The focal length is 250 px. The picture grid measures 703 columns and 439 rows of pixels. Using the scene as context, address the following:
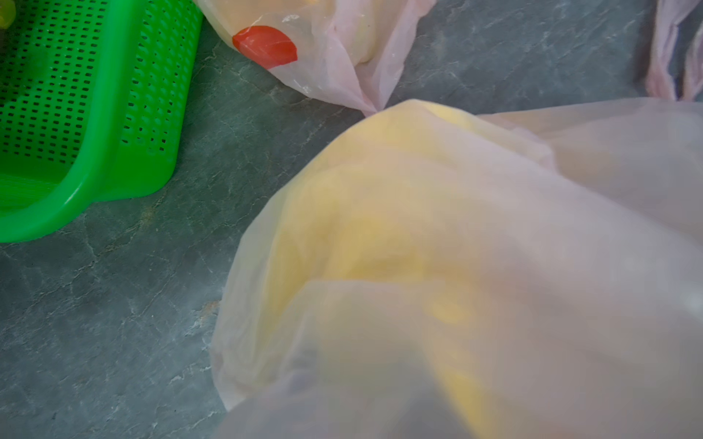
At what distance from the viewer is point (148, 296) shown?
8.91 inches

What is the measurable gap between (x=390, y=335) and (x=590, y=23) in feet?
0.988

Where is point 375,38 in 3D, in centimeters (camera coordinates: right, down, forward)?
(1.4, -11.2, 16.6)

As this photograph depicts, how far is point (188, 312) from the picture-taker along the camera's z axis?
8.82 inches

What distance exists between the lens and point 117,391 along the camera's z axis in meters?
0.225

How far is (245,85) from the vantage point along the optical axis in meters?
0.228

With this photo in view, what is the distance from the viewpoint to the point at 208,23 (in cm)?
23.1

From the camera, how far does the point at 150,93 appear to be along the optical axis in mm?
175

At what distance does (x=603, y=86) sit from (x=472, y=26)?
123 mm

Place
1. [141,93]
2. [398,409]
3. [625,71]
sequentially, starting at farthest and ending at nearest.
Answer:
[625,71], [141,93], [398,409]

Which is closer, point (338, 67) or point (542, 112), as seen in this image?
point (338, 67)

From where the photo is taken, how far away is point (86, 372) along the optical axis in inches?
8.93

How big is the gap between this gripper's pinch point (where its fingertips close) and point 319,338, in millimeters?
20

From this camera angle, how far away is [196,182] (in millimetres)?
228

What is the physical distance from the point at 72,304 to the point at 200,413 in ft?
0.503

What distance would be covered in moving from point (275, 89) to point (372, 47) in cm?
10.3

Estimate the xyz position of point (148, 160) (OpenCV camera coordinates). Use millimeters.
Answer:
(-155, -40, 185)

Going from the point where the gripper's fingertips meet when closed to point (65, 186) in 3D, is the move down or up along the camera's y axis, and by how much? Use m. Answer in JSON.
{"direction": "up", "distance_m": 0.065}

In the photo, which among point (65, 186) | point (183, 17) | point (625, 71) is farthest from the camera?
point (625, 71)

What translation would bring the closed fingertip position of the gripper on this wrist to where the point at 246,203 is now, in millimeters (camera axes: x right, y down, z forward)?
(-99, -62, 129)

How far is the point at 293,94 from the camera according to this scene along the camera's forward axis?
0.226 meters

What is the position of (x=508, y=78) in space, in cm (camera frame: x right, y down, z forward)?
(13.6, -11.4, 21.7)

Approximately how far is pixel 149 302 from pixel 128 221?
74 mm

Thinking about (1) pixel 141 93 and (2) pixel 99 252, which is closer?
(1) pixel 141 93

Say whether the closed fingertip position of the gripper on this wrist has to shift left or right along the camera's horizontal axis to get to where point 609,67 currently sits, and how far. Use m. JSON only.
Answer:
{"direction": "right", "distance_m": 0.221}

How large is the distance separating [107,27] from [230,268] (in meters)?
0.167

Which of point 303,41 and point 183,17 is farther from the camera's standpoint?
point 183,17
